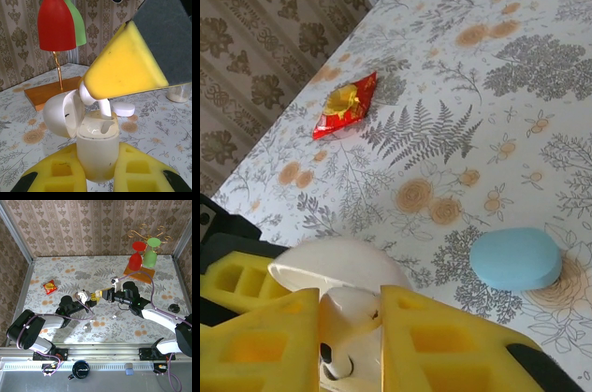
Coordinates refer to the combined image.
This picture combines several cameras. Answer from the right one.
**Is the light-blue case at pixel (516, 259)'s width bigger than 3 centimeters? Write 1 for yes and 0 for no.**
1

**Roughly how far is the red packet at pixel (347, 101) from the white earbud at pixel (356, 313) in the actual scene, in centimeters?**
~43.9 centimeters

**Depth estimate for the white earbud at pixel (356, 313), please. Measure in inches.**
~3.5 inches

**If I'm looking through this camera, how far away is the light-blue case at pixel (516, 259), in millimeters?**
~249 millimeters

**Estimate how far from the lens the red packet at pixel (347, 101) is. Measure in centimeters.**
~50.9 centimeters

